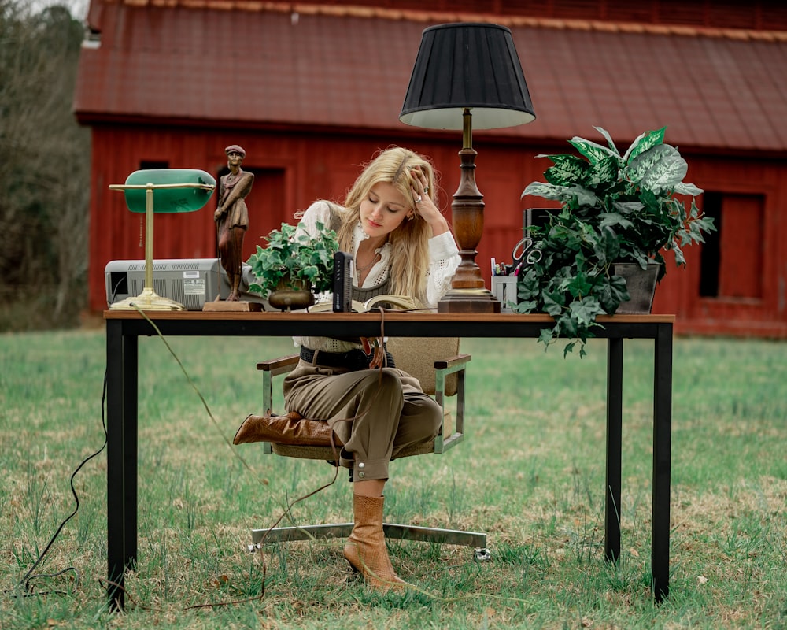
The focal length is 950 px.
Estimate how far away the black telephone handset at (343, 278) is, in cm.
272.7
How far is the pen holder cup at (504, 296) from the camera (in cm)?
287.5
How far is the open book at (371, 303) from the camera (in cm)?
286.9
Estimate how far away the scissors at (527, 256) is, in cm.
285.0
